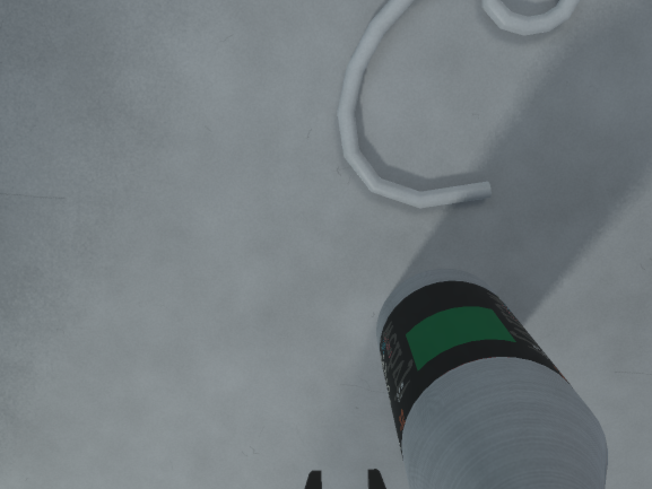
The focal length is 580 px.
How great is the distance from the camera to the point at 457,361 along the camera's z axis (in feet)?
0.544

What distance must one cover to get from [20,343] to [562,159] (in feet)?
0.764

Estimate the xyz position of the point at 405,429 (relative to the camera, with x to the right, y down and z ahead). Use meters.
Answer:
(0.023, 0.054, 0.167)

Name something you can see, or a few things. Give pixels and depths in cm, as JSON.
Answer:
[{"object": "bottle", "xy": [484, 408], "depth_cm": 14.7}]

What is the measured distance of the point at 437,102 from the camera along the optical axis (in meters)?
0.219

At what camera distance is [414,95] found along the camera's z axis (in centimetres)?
21.8

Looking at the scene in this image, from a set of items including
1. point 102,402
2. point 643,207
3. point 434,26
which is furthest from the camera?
point 102,402

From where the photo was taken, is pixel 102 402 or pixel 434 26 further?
pixel 102 402

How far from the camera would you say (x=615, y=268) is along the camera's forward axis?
0.783ft

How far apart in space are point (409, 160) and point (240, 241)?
74mm

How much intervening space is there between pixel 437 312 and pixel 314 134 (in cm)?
8.1

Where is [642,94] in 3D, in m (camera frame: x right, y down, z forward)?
(0.120, -0.057, 0.219)

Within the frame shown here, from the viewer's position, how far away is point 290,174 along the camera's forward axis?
226 millimetres

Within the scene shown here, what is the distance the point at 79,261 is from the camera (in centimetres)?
23.5

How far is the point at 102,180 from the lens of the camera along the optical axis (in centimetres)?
22.6

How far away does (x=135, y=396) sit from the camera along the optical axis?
0.252 meters

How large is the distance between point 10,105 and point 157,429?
14.6cm

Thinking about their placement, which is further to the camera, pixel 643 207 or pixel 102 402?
pixel 102 402
